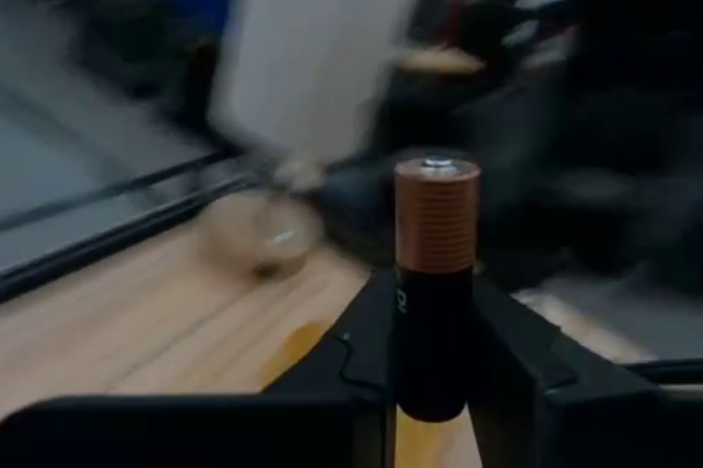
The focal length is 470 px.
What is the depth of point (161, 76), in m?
2.472
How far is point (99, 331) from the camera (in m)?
0.420
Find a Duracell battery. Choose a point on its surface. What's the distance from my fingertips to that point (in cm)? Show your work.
Where the fingertips would meet: at (426, 292), depth ~ 11.0 cm
Duracell battery: at (435, 178), depth ~ 8.0 cm
Ahead = object depth - fingertip depth = 8.0 - 11.0 = -3.0 cm
Right of the fingertips ~ -0.1 cm
Down from the fingertips ~ -2.4 cm
Total distance = sqrt(ahead**2 + right**2 + down**2) = sqrt((-3.0)**2 + (-0.1)**2 + (-2.4)**2) = 3.8 cm
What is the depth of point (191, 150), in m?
2.359
